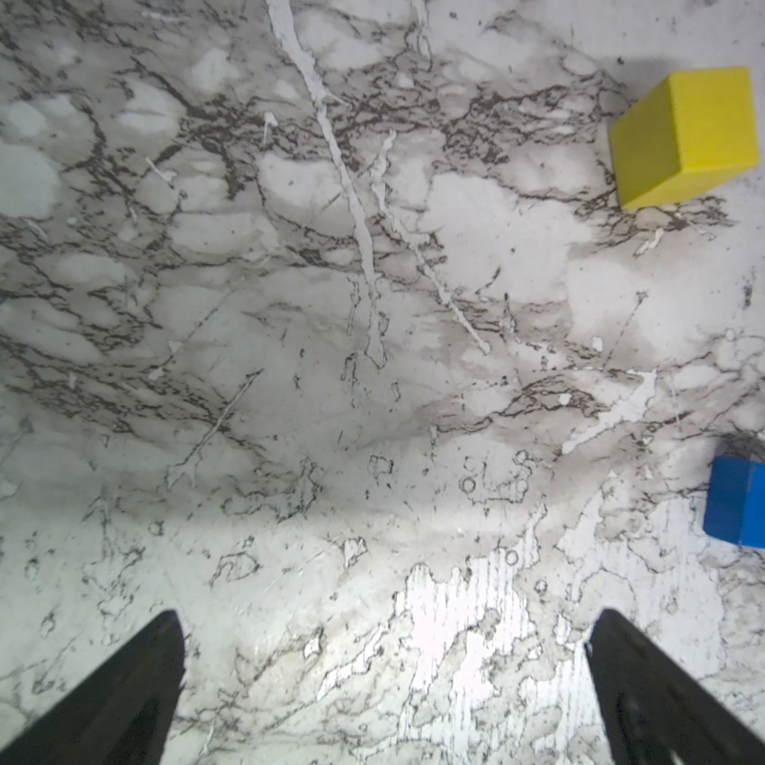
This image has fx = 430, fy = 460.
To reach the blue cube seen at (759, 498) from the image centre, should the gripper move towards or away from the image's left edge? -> away from
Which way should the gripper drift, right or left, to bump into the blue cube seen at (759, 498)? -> right
